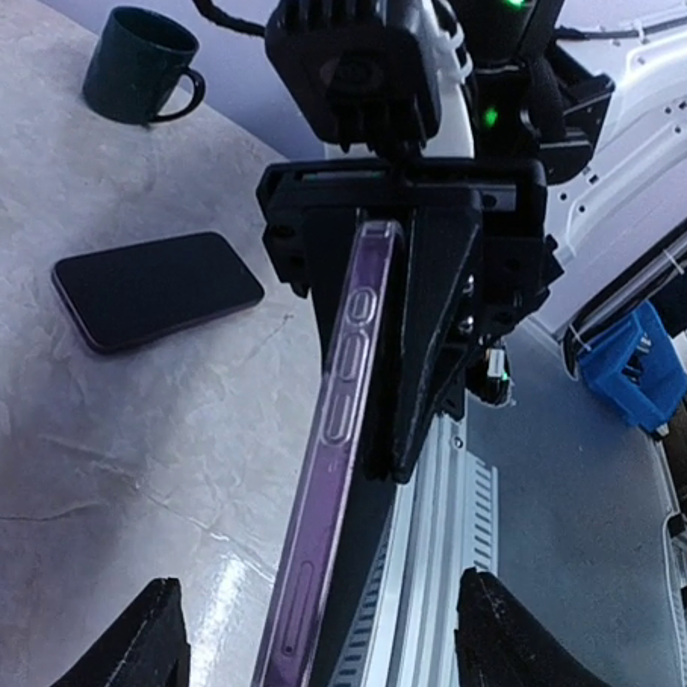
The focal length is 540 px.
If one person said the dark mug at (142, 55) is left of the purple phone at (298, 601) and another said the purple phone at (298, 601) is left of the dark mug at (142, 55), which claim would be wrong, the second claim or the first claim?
the second claim
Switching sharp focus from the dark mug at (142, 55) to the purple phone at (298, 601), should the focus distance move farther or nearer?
nearer
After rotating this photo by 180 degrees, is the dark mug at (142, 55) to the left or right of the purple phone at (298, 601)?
right
